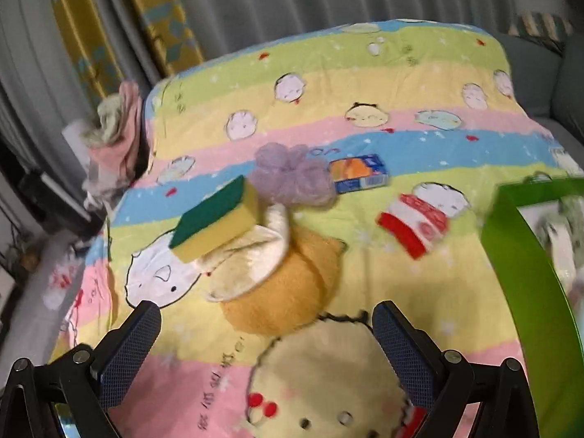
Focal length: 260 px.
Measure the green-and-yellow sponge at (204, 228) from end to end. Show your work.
Actual size ≈ 10.1 cm
Opposite edges: (172, 251), (256, 193)
Apparent size = √((256 - 172)² + (251 - 193)²) = 102 px
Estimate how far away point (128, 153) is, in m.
0.599
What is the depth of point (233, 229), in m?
0.227
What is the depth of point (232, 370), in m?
0.204
